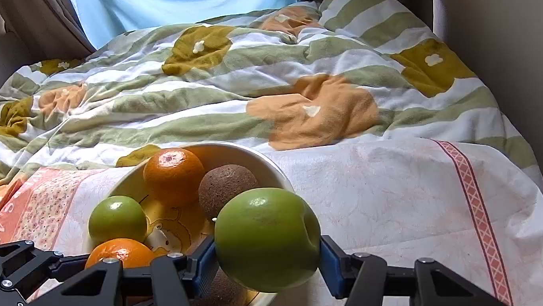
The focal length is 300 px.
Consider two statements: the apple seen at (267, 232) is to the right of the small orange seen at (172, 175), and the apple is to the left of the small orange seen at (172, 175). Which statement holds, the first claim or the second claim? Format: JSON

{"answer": "the first claim"}

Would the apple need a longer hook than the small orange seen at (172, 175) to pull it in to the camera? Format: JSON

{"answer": "no"}

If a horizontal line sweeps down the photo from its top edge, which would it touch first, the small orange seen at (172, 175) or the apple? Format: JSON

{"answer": "the small orange"}

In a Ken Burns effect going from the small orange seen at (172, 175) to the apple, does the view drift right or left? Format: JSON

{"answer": "right"}

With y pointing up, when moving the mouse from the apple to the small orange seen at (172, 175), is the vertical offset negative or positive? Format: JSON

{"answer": "positive"}

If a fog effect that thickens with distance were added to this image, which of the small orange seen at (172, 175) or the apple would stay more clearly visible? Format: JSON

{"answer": "the apple"}

